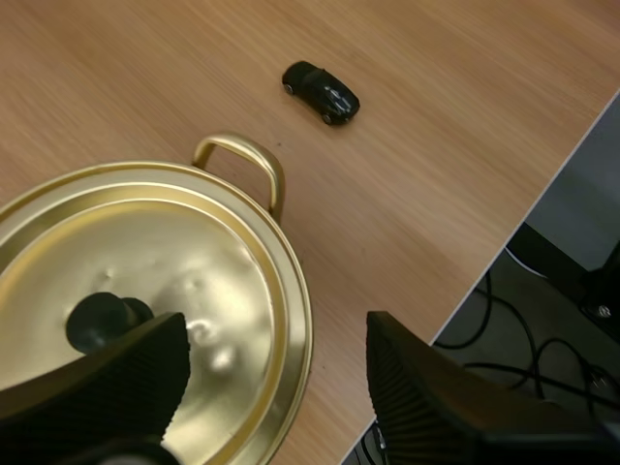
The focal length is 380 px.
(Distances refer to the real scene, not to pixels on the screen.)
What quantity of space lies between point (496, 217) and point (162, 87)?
28.1 cm

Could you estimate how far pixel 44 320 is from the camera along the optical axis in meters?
0.18

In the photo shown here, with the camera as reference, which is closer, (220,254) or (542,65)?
(220,254)

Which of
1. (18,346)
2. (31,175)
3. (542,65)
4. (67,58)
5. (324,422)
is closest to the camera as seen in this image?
(18,346)

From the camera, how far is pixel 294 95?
308 millimetres

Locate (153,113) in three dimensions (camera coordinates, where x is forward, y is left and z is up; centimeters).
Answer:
(28.9, 12.6, 9.1)

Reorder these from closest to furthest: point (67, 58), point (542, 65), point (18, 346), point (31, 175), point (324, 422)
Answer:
point (18, 346)
point (324, 422)
point (31, 175)
point (67, 58)
point (542, 65)

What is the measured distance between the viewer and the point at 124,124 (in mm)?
283

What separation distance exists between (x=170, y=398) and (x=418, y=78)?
1.034ft

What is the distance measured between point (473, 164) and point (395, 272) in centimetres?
11.6

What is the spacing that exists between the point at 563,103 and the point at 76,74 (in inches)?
16.28

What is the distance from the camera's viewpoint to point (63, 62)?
29.6cm

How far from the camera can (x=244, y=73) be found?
0.31 metres

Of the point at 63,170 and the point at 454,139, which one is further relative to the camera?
the point at 454,139

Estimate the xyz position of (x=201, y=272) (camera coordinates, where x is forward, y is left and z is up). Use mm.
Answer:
(188, 57, -20)

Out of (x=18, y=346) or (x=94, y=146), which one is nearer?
(x=18, y=346)

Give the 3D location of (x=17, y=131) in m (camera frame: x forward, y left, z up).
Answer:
(0.272, 0.218, 0.073)

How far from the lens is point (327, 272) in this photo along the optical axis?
0.855 feet

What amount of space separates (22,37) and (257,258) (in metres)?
0.29

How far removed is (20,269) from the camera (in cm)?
17.8

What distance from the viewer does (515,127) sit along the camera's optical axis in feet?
1.05

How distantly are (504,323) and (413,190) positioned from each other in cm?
71.7

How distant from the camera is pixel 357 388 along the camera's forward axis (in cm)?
23.7
